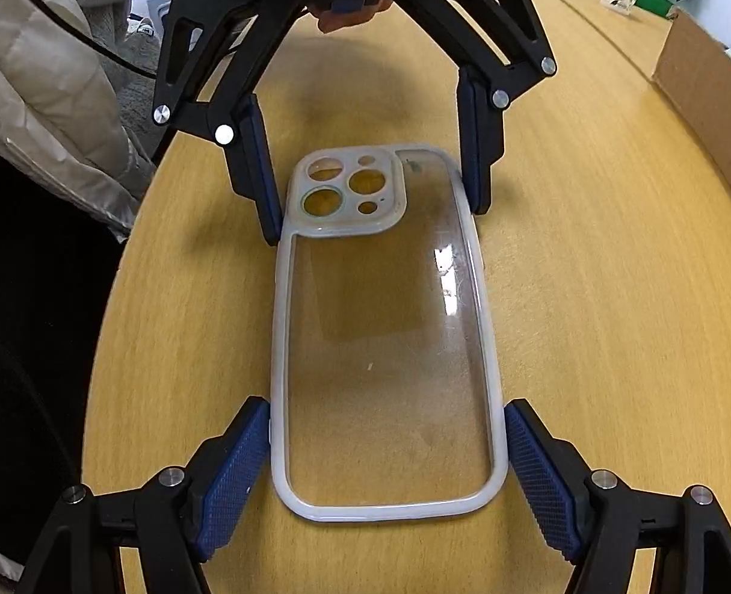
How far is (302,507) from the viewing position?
110 mm

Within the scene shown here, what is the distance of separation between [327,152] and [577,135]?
0.159m

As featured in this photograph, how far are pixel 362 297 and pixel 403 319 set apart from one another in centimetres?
1.8

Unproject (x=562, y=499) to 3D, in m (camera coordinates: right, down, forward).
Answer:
(0.044, 0.046, 0.066)

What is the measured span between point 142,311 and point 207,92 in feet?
0.603

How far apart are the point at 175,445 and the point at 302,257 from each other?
3.71 inches

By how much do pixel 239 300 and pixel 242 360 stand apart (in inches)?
1.06

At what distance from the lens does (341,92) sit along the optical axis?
0.221 m

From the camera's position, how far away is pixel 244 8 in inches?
3.83

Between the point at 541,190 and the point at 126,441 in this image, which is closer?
the point at 126,441

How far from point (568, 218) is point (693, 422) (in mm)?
118

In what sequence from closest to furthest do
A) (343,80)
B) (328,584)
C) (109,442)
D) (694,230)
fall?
(328,584) < (109,442) < (694,230) < (343,80)

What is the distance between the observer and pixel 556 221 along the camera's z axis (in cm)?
16.1

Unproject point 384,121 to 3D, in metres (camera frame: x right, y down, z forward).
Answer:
(0.010, -0.104, 0.202)

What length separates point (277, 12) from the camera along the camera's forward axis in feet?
0.314

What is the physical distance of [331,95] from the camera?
8.65 inches

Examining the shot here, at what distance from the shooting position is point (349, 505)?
111 mm

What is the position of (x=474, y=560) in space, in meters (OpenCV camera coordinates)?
(0.036, 0.090, 0.099)

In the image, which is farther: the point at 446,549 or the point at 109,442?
the point at 109,442

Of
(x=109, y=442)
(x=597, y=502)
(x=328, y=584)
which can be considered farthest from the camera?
(x=109, y=442)

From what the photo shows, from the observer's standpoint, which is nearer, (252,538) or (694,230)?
(252,538)

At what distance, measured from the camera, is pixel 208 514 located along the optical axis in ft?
0.219

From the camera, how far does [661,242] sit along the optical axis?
0.153 meters
